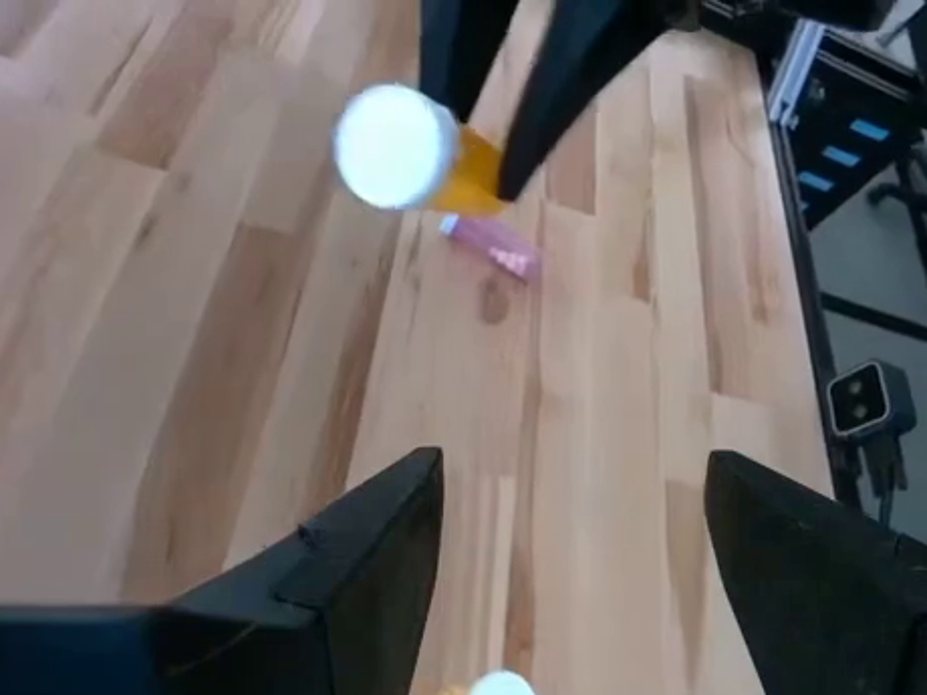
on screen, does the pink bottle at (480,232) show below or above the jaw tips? Above
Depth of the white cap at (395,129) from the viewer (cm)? Approximately 14.4cm
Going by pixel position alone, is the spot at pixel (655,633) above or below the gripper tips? Below
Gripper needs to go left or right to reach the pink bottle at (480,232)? Left
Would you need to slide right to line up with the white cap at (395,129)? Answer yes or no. No
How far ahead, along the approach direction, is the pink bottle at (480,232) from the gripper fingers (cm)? Approximately 32.8cm
